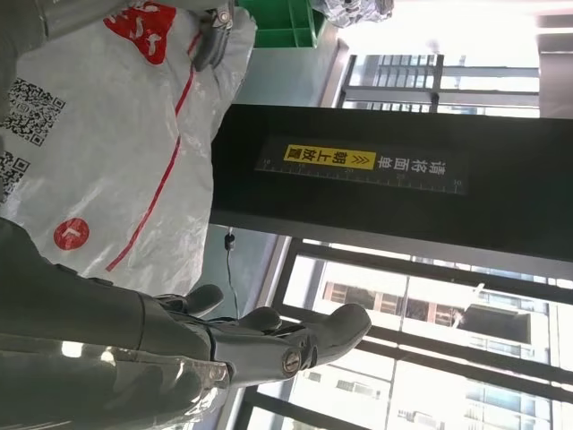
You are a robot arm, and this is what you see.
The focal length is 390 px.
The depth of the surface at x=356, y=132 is 41 cm.
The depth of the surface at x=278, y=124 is 43 cm.
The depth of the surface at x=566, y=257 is 31 cm.
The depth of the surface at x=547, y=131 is 36 cm.
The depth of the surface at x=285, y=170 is 40 cm.
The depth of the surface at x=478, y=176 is 36 cm.
